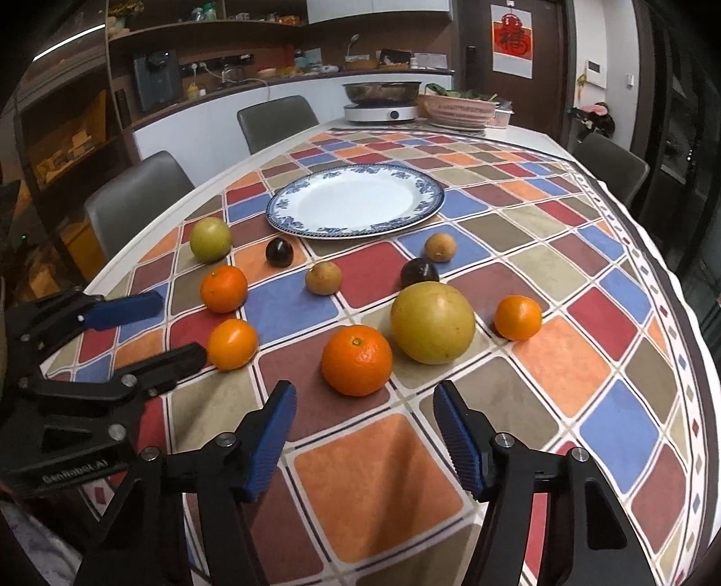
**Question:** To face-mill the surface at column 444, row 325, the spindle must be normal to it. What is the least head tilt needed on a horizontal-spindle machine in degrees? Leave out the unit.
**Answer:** 53

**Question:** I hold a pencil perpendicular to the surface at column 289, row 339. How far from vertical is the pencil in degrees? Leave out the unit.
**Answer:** 0

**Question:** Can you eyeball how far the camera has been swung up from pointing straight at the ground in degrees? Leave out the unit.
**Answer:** 46

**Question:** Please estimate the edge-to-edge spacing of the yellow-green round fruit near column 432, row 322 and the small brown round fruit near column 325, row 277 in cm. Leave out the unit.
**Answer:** 6

